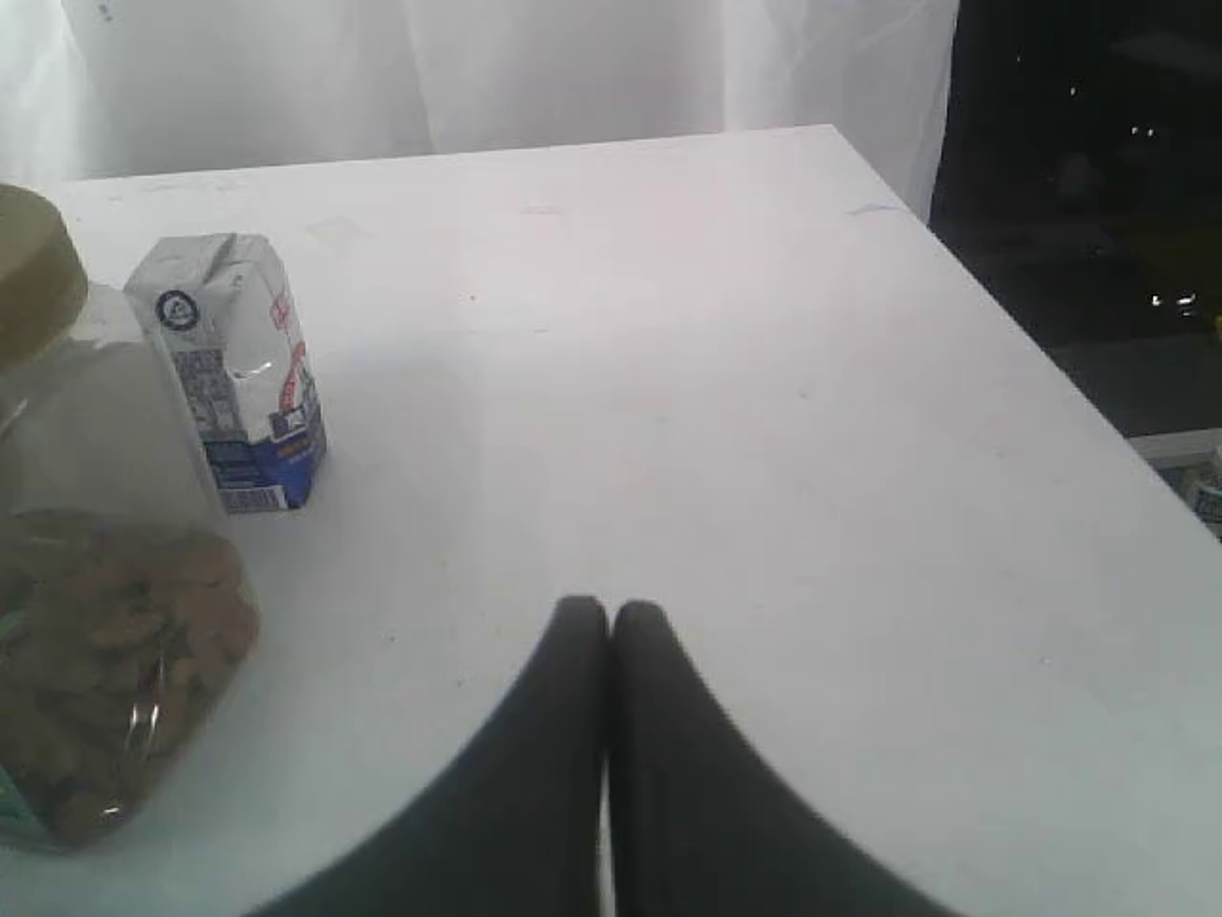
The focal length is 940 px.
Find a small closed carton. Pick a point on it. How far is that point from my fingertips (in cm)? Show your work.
Where the fingertips would meet: at (604, 665), depth ≈ 12.0 cm
Small closed carton: at (235, 373), depth ≈ 34.7 cm
Forward = object depth − fingertip depth = 34.7 − 12.0 = 22.7 cm
Right of the fingertips ≈ -13.6 cm
Down from the fingertips ≈ -4.7 cm
Straight-line distance = √(forward² + right² + down²) = √(22.7² + (-13.6)² + (-4.7)²) = 26.9 cm
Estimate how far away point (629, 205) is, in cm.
61.5
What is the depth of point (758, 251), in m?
0.546
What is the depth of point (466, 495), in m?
0.385
